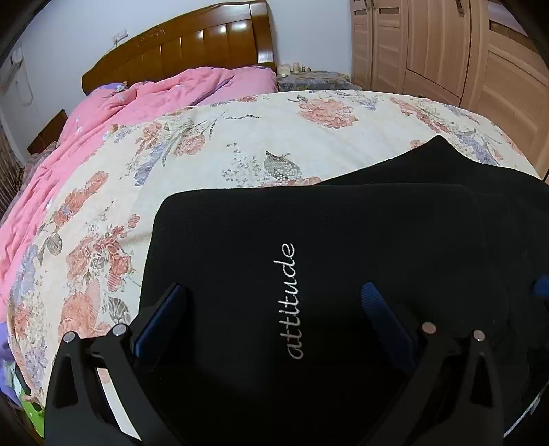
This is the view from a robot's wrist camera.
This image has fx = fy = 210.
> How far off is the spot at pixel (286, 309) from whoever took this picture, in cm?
Around 11 cm.
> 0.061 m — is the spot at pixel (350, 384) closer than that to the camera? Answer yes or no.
no
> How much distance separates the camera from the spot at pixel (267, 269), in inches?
I'd estimate 5 in.
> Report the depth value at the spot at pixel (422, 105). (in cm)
Depth: 31 cm.
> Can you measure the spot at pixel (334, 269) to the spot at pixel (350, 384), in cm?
It's about 7 cm.
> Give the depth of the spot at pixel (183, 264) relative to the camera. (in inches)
Looks like 5 in.
